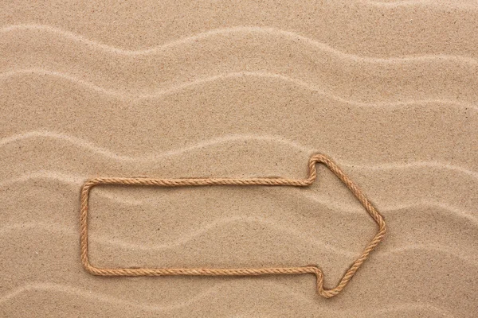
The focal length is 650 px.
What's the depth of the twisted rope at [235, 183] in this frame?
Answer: 25.2 in
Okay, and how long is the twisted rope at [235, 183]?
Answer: 11.8 in
